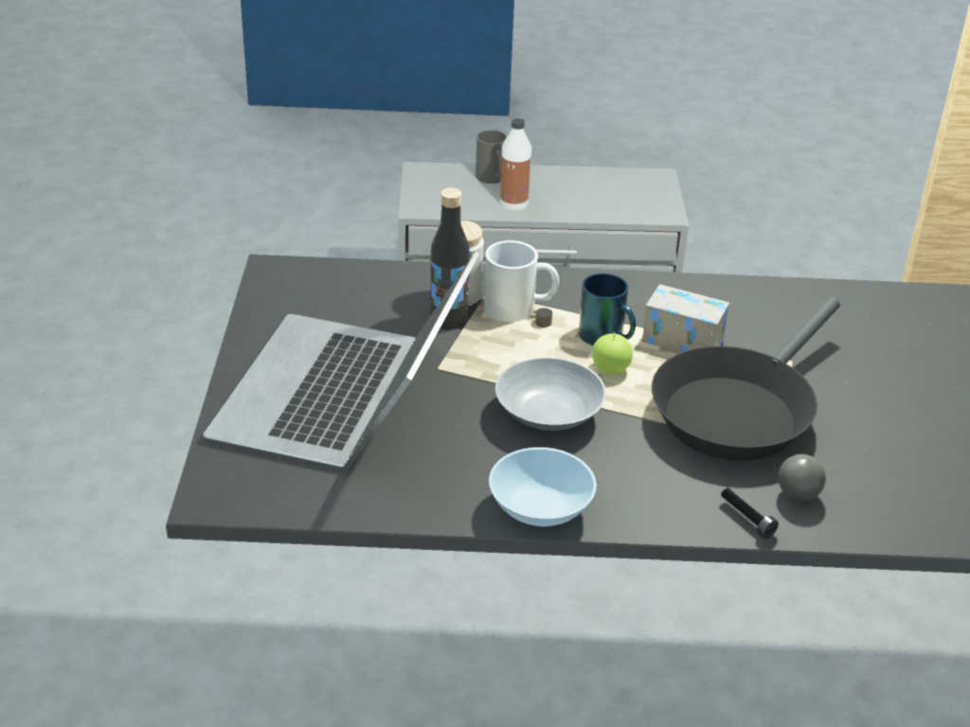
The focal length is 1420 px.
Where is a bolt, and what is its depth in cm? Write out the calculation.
Position in the image: (751, 514)
Edges: (727, 487), (773, 533)
Apparent size = √((773 - 727)² + (533 - 487)²) = 65 px
True size ≈ 9.2 cm
Distance = focal length × true size / apparent size = 1420 × 9.2 / 65 = 201.0 cm
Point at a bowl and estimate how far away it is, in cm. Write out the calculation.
Position in the image: (542, 486)
Edges: (491, 487), (595, 487)
Apparent size = 595 - 491 = 104 px
True size ≈ 14.0 cm
Distance = focal length × true size / apparent size = 1420 × 14.0 / 104 = 191.2 cm
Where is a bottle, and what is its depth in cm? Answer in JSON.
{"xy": [449, 260], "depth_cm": 216.6}
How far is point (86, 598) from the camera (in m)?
2.897
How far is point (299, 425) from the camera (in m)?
2.019
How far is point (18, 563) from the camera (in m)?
2.971
